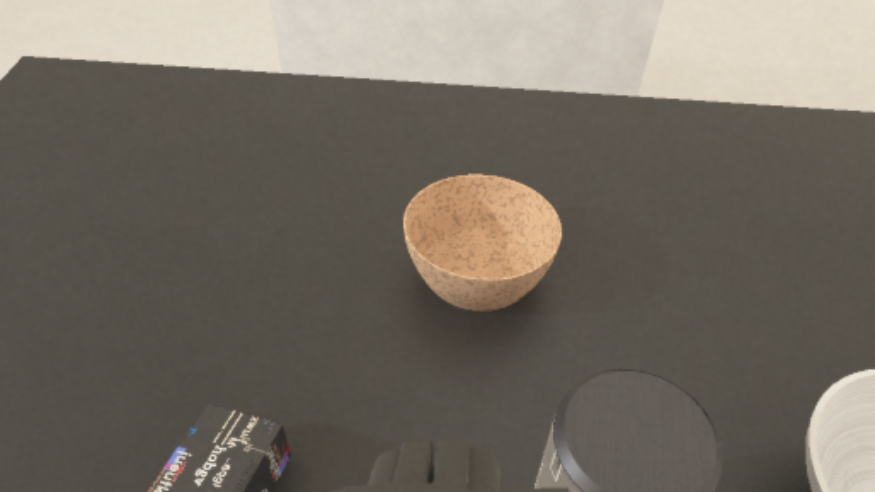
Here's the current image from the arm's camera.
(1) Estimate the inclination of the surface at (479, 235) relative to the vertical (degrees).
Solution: 88
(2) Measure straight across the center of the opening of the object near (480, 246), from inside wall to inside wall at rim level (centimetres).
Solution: 10.8
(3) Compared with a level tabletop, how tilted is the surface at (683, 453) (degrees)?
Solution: 0
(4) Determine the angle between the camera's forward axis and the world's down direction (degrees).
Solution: 47
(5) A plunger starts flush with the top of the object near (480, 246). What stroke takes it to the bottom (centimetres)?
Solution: 4.1
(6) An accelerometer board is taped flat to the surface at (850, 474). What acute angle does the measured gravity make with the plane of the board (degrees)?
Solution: 49
